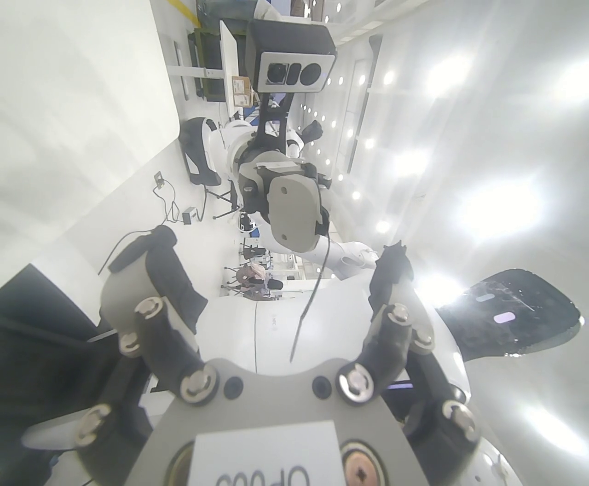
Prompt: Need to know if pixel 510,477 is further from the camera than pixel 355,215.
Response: no

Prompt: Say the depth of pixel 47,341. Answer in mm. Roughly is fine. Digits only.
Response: 513

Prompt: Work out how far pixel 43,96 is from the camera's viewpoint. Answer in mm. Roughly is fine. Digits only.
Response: 230

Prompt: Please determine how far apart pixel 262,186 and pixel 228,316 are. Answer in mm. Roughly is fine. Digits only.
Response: 360

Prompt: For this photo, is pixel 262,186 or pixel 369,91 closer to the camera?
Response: pixel 262,186

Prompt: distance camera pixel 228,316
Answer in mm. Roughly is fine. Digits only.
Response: 451

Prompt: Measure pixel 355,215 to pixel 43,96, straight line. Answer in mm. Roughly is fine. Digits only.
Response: 6683

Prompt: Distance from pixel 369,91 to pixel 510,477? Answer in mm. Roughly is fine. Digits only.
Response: 7142

